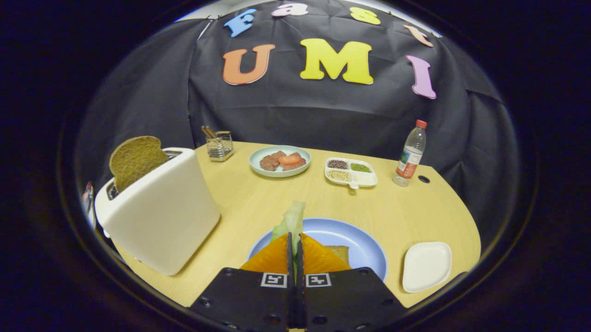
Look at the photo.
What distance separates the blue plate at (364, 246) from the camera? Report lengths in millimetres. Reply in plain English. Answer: Relative to the camera, the blue plate at (364, 246) sits at a depth of 195 mm.
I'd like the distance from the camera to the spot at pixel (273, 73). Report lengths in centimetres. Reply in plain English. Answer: From where the picture was taken, the spot at pixel (273, 73) is about 59.4 cm away.
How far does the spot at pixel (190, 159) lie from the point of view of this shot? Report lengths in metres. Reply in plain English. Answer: The camera is separated from the spot at pixel (190, 159) by 0.170 m.
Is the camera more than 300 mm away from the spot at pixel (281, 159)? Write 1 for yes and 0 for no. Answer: 1
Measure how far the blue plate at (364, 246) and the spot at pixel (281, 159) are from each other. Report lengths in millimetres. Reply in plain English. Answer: A straight line from the blue plate at (364, 246) to the spot at pixel (281, 159) would be 375 mm long.
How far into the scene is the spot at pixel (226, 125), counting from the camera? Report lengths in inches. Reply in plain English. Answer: The distance from the camera to the spot at pixel (226, 125) is 29.4 in.
